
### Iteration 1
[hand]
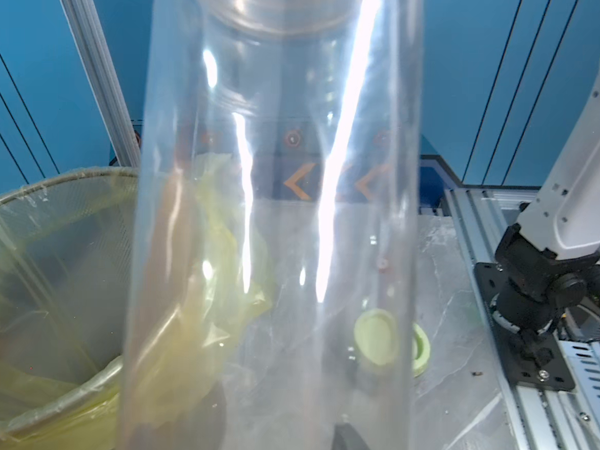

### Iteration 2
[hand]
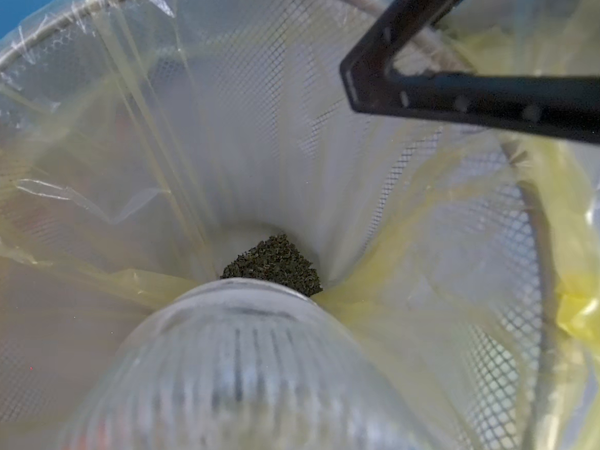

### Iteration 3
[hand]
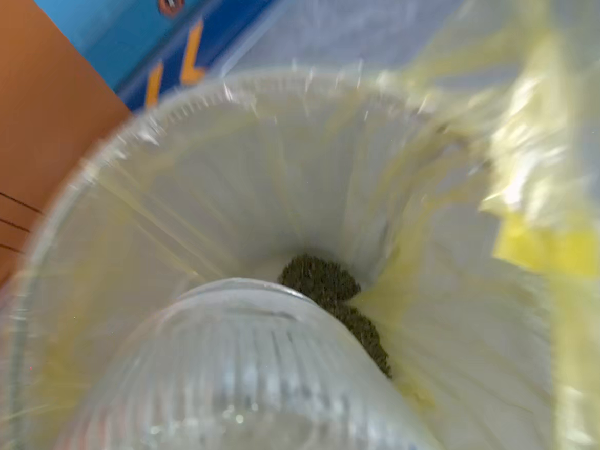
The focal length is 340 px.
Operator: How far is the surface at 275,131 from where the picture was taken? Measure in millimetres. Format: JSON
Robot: {"result_mm": 213}
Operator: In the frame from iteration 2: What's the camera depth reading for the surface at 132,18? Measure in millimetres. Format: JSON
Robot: {"result_mm": 165}
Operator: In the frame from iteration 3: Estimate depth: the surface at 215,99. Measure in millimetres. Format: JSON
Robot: {"result_mm": 190}
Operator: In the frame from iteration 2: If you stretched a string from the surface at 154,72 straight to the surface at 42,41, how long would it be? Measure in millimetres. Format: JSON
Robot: {"result_mm": 54}
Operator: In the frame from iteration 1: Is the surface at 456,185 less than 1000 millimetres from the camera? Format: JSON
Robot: {"result": true}
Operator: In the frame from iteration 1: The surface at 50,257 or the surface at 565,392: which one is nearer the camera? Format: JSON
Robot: {"result": "surface at 50,257"}
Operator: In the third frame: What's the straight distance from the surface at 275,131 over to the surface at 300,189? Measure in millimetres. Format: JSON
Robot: {"result_mm": 59}
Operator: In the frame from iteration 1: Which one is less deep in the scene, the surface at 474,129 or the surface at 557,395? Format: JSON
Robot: {"result": "surface at 557,395"}
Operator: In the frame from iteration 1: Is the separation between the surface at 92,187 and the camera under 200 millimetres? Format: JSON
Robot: {"result": false}
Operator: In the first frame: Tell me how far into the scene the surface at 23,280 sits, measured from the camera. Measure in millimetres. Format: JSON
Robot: {"result_mm": 316}
